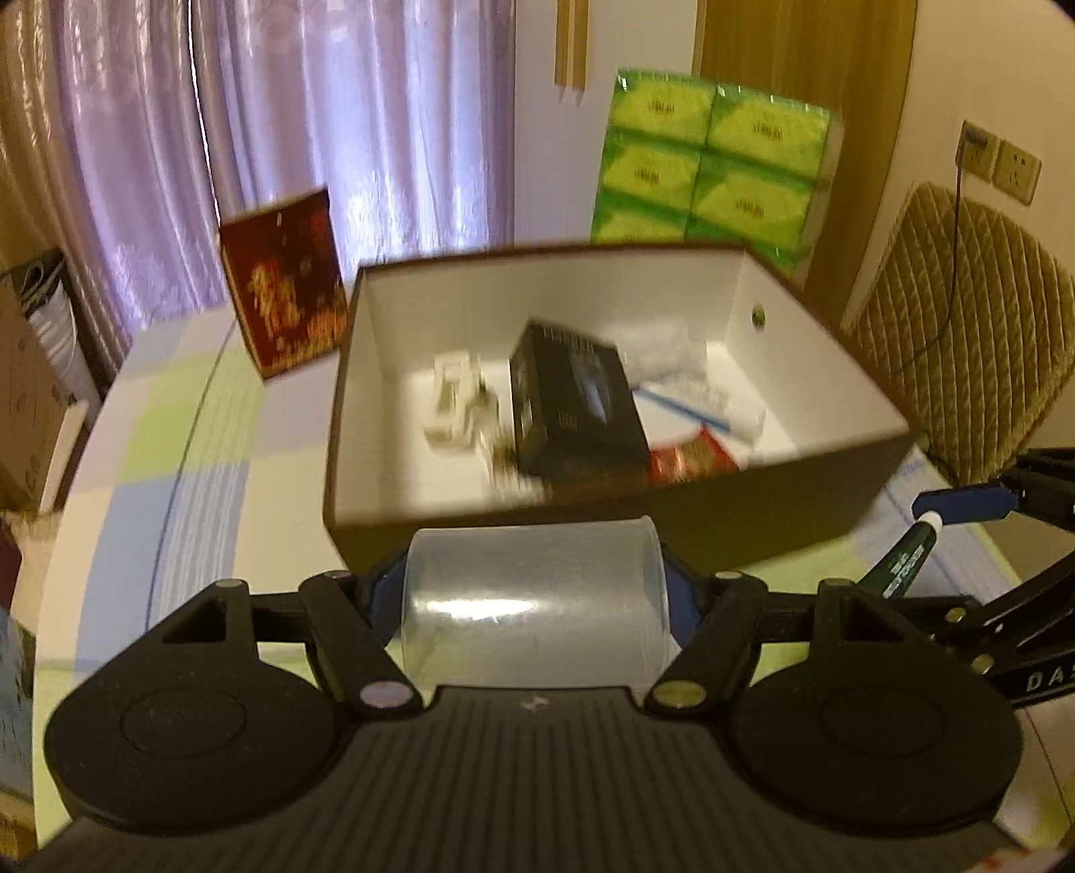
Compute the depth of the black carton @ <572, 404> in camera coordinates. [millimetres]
332 mm
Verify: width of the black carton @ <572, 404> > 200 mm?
Nope
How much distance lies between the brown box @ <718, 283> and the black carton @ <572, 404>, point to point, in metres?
0.218 m
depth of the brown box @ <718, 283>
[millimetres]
437 mm
